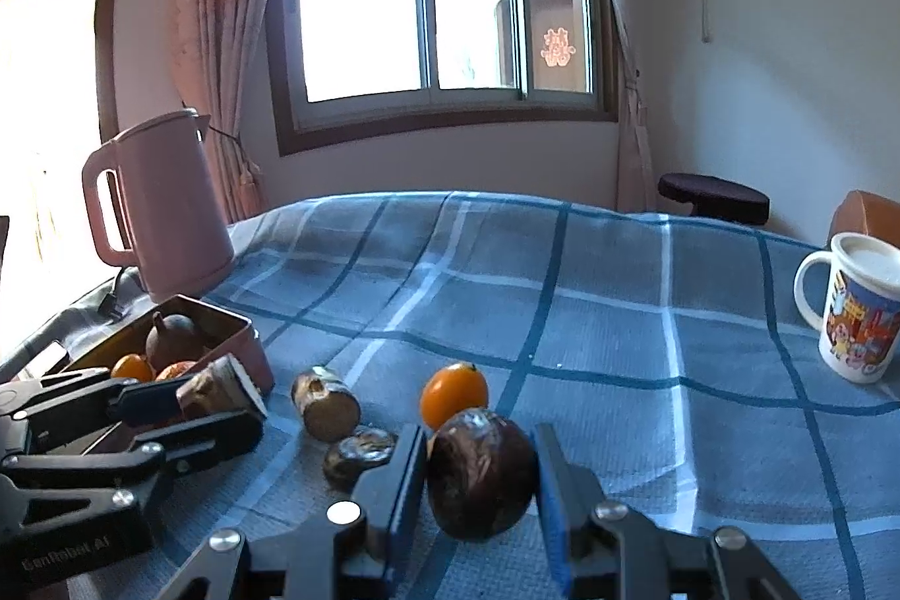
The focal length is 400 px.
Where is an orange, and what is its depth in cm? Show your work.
Pixel: (454, 388)
Edge pixels: (420, 408), (484, 377)
Apparent size = √((484 - 420)² + (408 - 377)²) = 71 px
Actual size ≈ 3.7 cm
Distance from the camera = focal length × actual size / apparent size = 400 × 3.7 / 71 = 20.8 cm
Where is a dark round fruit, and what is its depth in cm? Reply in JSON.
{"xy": [480, 463], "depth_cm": 9.7}
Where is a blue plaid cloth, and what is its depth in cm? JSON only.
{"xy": [656, 337], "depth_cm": 27.8}
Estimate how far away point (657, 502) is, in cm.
16.2
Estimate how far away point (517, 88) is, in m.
1.627
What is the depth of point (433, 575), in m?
0.143
